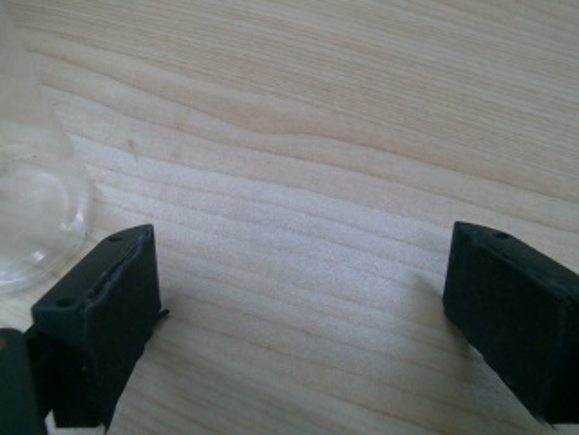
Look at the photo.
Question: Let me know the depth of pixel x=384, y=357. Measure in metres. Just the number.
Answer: 0.098

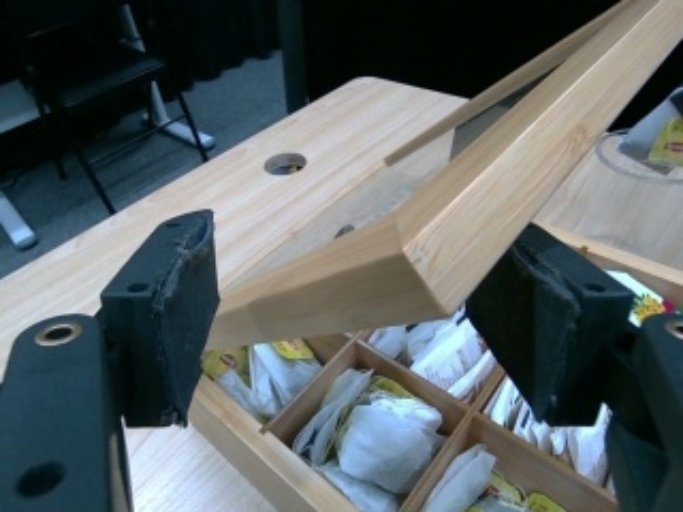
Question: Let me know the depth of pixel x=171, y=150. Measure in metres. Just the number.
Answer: 1.960

